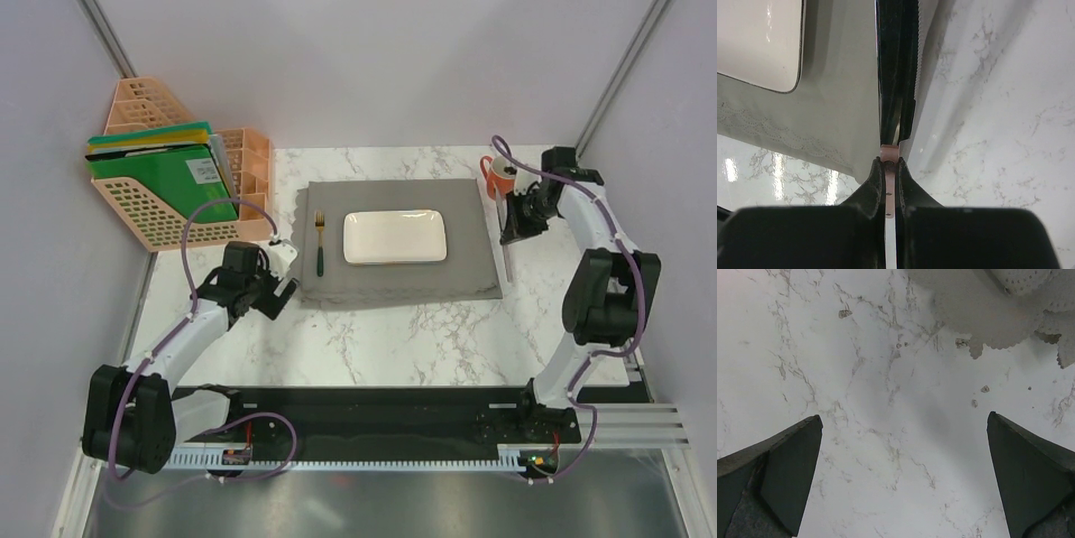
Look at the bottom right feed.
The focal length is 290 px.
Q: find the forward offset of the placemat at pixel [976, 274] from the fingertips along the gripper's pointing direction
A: Approximately 7.7 cm.
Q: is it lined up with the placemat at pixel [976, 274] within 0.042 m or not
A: No.
